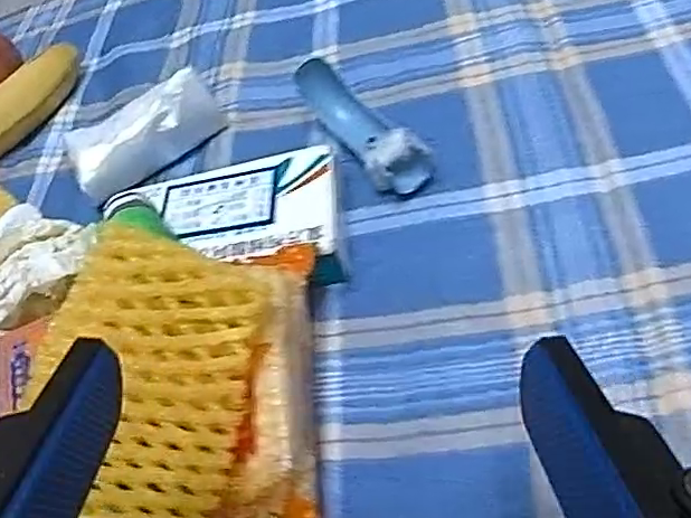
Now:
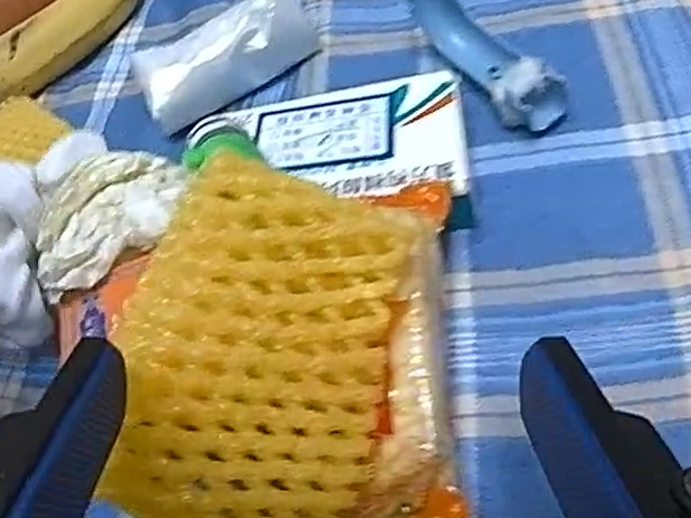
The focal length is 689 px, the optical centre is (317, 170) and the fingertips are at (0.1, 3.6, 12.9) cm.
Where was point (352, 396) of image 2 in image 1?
[217, 419]
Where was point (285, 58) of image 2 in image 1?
[195, 135]
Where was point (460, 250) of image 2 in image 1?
[332, 301]
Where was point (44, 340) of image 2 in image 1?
out of view
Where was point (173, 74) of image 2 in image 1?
[97, 152]
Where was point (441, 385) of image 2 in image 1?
[301, 413]
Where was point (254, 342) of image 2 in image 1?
[135, 374]
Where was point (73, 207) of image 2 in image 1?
out of view
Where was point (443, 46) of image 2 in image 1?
[328, 120]
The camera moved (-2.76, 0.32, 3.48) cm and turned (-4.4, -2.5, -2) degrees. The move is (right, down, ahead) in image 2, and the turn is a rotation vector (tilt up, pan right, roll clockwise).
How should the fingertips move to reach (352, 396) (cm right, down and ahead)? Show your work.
Same point in image 1: (217, 419)
Lens distortion: too large to triangulate
Depth by eye: about 13.8 cm
Right of the camera: about 0.7 cm
Down from the camera: about 4.7 cm
From the fingertips = (right, down, depth) - fingertips = (0.7, 4.7, 13.8) - (0.1, 3.6, 12.9) = (0.6, 1.1, 0.9) cm
If I closed now, would that point be between the fingertips? maybe
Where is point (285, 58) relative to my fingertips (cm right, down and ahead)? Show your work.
Same point in image 1: (195, 135)
Lens distortion: small
Without the rotation = (195, 135) rotated by (4.4, 2.5, 2) degrees = (227, 78)
Shift in x = 227 - 285 = -58 px
Pixels from centre = 227 - 317 = -90 px
Depth = (focal length * move right - pixels from centre * move ahead) / shift = (689 * (-2.76) - (-90) * 3.48) / (-58) = (-1901.64 - (-313.2)) / (-58) = -1588.44 / (-58) = 27.4 cm
Right of the camera = (x - centre x) * depth / focal length = (285 - 317) * 27.4 / 689 = -1.3 cm
Down from the camera = (y - centre y) * depth / focal length = (58 - 170) * 27.4 / 689 = -4.5 cm
From the fingertips = (right, down, depth) - fingertips = (-1.3, -4.5, 27.4) - (0.1, 3.6, 12.9) = (-1.4, -8.1, 14.5) cm
If I closed now, would that point be between the fingertips? no
